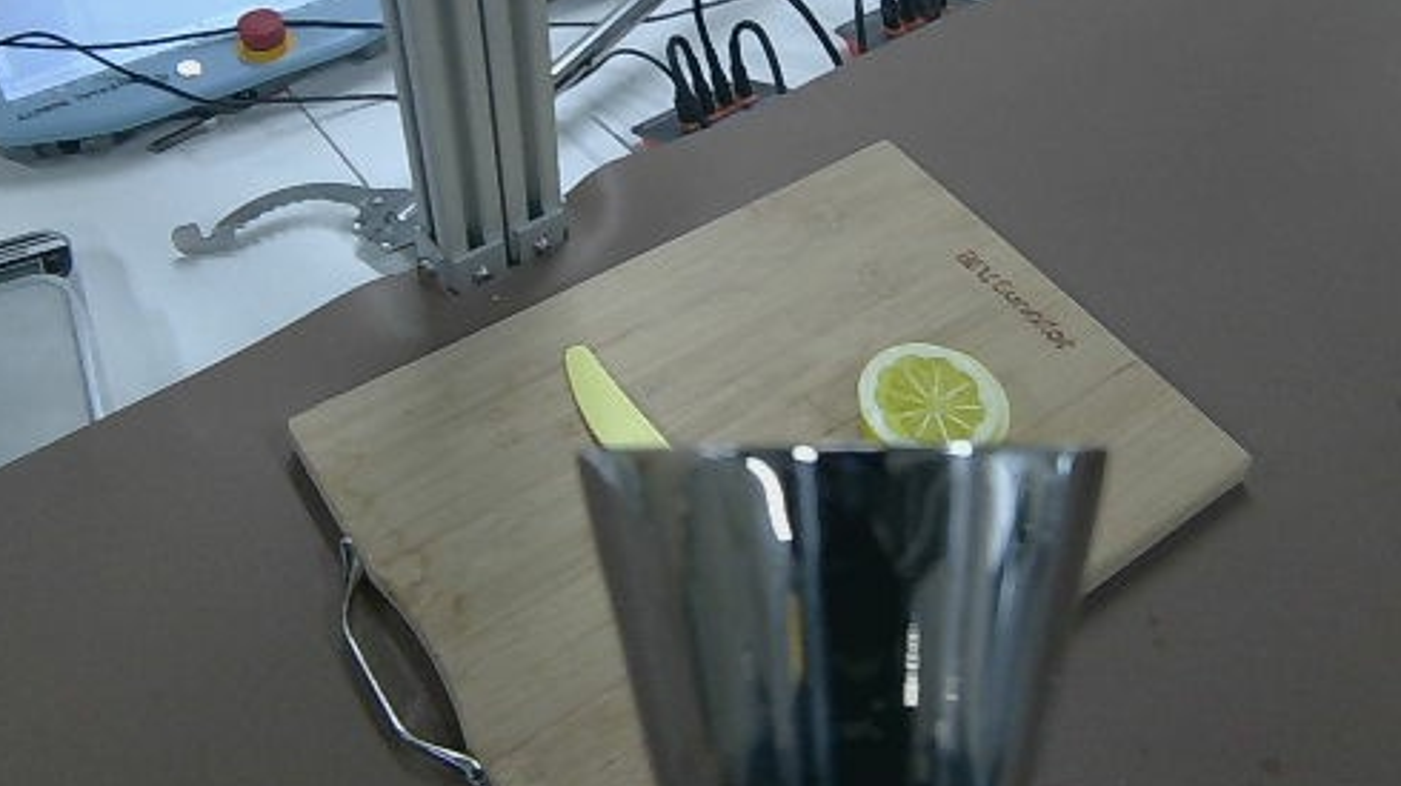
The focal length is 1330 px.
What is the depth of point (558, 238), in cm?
64.1
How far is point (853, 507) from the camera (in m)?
0.127
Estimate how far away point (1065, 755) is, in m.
0.482
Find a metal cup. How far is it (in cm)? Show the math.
Pixel: (842, 615)
Endpoints: (627, 665), (1053, 665)
Apparent size = 1053 − 627 = 426 px
Physical size ≈ 4.3 cm
Distance = focal length × physical size ÷ apparent size = 1330 × 4.3 ÷ 426 = 13.4 cm
